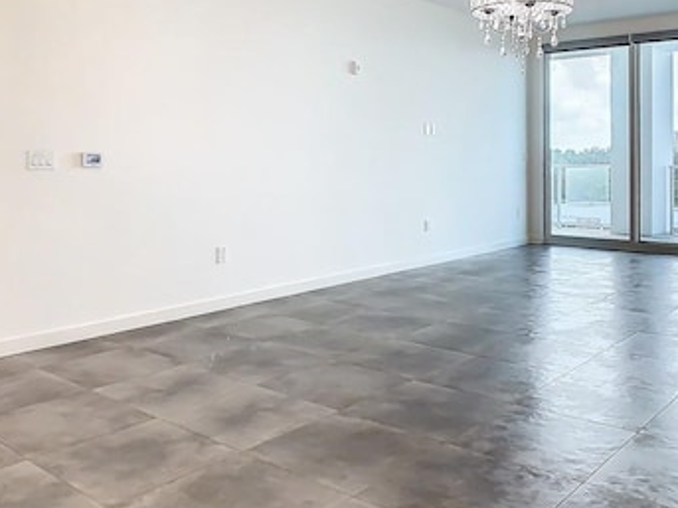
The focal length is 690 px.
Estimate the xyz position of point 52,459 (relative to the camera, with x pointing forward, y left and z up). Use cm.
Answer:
(285, 111, -79)

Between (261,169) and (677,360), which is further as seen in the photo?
(261,169)

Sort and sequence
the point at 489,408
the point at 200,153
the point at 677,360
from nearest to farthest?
the point at 489,408
the point at 677,360
the point at 200,153

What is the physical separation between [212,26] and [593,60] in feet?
18.5

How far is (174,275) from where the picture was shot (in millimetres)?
5106

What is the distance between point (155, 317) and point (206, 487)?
2.57m

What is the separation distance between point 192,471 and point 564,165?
24.8ft

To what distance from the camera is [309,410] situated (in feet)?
10.9

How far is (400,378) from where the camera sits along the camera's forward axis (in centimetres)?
375

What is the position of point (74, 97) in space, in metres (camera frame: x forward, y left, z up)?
(4.40, 1.68, 1.01)

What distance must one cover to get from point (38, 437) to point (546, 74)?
25.6 feet

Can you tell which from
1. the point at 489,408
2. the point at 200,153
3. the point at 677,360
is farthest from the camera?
the point at 200,153

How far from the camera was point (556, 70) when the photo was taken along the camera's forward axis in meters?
8.92

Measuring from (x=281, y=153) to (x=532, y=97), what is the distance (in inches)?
185

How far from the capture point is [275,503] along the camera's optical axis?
2.47 m

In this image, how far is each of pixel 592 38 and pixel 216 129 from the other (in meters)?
5.45

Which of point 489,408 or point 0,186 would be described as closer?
point 489,408

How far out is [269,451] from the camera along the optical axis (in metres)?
2.87

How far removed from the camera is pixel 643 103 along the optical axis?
27.5 feet

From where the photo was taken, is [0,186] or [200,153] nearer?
[0,186]

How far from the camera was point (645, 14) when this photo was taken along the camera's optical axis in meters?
7.81

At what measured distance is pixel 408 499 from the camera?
247cm

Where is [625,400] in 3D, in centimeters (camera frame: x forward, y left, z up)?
(334, -137, -69)
